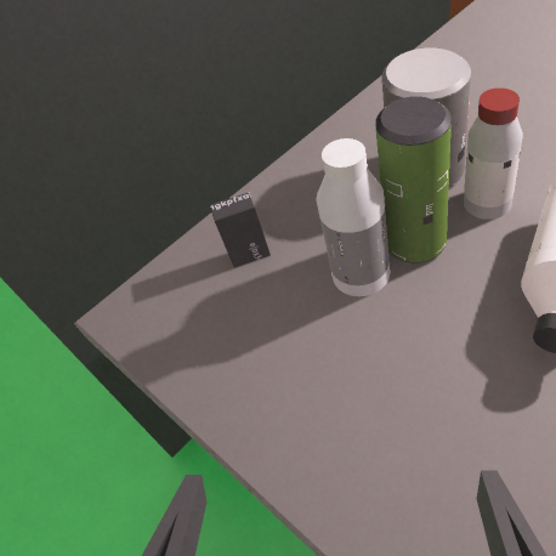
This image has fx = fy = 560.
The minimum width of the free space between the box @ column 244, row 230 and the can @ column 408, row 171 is 10.4 cm.
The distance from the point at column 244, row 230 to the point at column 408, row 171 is 15.4 cm.
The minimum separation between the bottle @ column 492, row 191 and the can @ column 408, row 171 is 3.3 cm.
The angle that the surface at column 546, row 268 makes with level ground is 48 deg.
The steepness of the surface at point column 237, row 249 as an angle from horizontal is 90 deg.
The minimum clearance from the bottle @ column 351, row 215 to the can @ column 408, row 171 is 0.6 cm.
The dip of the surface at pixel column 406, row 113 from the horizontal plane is 0 deg.
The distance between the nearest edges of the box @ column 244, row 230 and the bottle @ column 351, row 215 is 6.1 cm.
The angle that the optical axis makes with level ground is 49 deg.
